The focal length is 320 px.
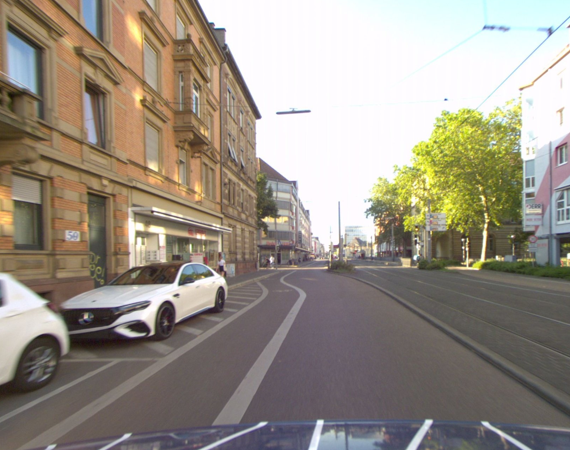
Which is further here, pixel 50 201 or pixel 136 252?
pixel 136 252

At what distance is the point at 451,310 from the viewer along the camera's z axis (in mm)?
8264

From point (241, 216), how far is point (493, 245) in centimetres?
4282

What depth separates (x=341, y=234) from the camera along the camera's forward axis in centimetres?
2971

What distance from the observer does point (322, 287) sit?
16.2 meters

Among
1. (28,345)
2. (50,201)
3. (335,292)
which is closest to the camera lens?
(28,345)

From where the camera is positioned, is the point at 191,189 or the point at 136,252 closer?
the point at 136,252

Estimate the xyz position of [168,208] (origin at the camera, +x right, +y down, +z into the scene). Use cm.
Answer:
(-550, -69, 1645)

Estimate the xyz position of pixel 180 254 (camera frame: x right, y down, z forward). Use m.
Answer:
(-5.74, 1.76, 18.83)

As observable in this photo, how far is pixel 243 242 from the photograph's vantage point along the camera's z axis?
30508mm

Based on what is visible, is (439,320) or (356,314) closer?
(439,320)

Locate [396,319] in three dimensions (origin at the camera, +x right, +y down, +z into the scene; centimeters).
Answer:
(282, 237, 758)

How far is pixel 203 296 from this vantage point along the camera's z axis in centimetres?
814

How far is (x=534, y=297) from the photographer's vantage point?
32.9 feet

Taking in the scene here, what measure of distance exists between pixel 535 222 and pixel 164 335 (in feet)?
91.8

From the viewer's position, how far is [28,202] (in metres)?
9.71

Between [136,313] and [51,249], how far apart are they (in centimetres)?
574

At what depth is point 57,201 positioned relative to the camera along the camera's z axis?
33.5 ft

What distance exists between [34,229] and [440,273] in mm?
23052

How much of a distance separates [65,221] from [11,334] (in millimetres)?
7479

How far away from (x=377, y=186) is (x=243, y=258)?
4799 cm

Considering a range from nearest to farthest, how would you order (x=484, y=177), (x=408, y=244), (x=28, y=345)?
1. (x=28, y=345)
2. (x=484, y=177)
3. (x=408, y=244)

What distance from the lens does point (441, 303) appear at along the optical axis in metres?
9.45
